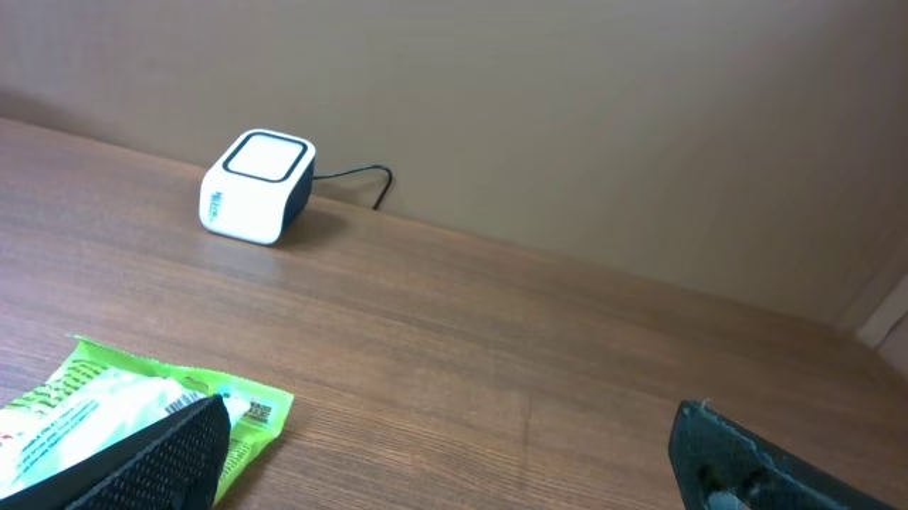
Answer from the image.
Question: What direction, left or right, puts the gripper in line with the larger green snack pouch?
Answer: Left

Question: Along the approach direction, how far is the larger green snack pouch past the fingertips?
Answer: ~123 millimetres

